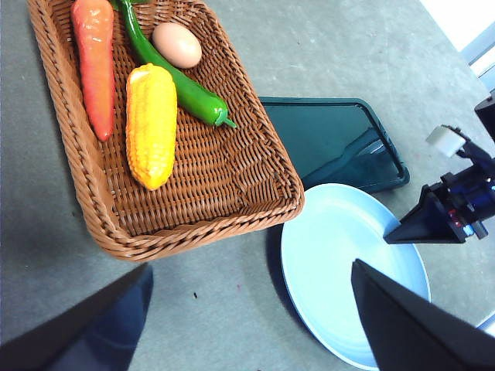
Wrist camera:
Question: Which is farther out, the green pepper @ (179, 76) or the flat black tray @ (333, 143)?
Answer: The flat black tray

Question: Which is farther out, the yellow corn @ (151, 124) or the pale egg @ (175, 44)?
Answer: The pale egg

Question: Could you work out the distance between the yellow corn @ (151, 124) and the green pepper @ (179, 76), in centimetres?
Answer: 9.7 centimetres

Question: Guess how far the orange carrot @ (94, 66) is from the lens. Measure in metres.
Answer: 0.323 metres

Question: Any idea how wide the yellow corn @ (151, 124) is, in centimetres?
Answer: 4.3 centimetres

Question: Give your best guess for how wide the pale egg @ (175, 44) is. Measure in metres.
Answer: 0.042 metres

